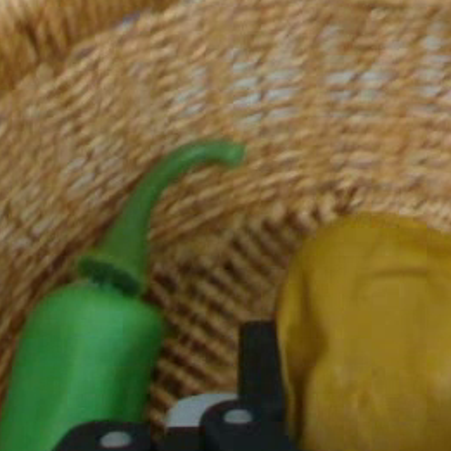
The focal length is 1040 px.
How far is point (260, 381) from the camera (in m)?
0.164
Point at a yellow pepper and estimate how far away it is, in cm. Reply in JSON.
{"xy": [417, 360], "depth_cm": 16.7}
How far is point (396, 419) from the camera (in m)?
0.163
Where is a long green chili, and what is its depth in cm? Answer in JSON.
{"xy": [76, 377], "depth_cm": 22.4}
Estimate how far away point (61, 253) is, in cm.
25.8
